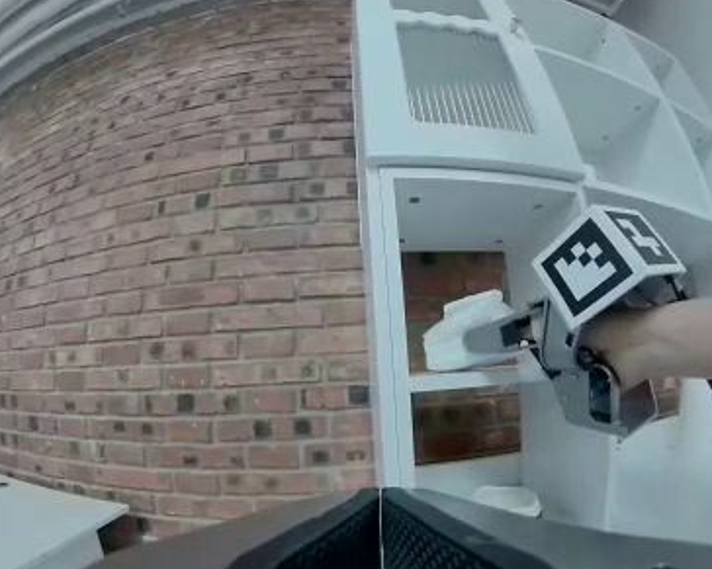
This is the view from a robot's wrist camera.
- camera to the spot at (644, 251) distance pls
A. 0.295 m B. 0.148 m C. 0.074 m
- B.
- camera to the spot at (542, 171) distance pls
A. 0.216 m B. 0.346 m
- B.
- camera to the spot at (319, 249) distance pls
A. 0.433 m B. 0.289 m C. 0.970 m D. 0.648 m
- D.
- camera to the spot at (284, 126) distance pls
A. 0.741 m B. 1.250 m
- A.
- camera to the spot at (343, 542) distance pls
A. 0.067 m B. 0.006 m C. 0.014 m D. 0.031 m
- A.
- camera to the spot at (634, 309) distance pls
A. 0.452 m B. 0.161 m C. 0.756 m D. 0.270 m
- B.
